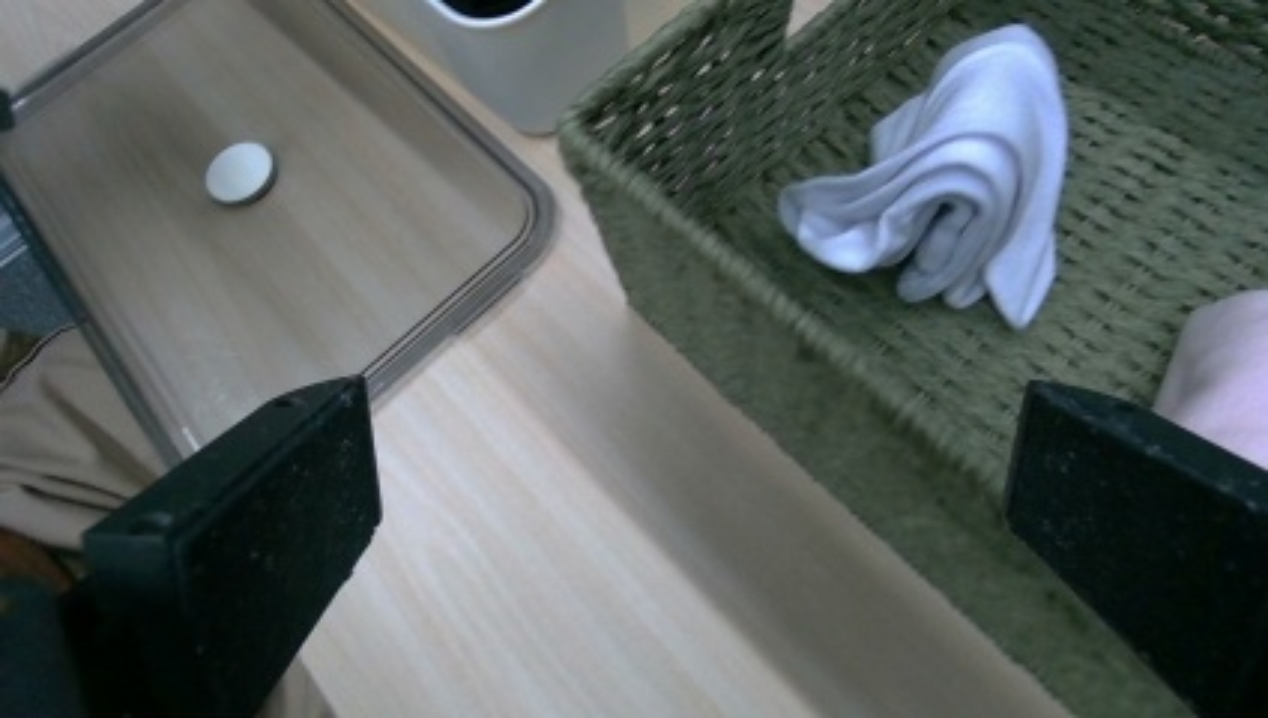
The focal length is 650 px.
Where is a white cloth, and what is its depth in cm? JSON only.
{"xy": [949, 204], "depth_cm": 21.4}
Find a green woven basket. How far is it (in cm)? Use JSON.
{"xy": [877, 381], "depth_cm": 13.7}
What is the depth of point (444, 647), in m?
0.24
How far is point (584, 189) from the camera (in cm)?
19.1
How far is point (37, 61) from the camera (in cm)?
37.9
